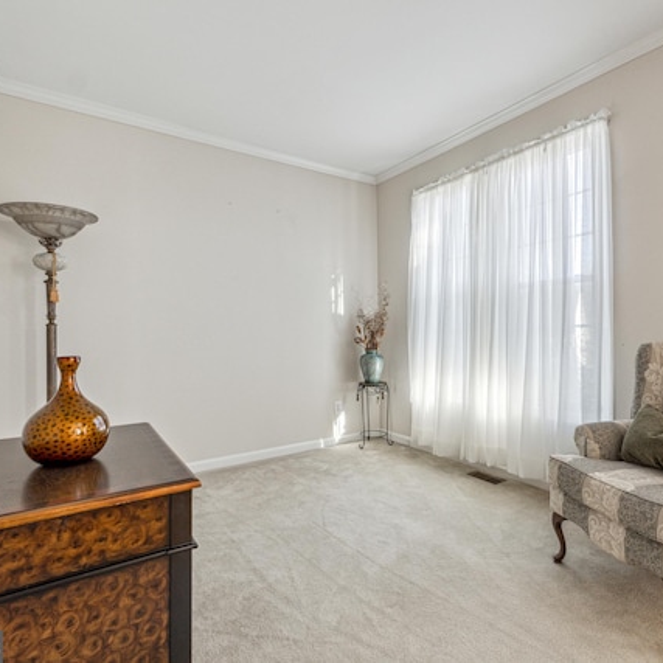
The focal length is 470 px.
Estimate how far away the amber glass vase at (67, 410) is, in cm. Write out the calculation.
Opposite edges: (66, 355), (66, 465)
True size: about 28.7 cm
Size in the image = 465 - 355 = 110 px
Distance from the camera = focal length * true size / size in the image = 470 * 28.7 / 110 = 122.6 cm
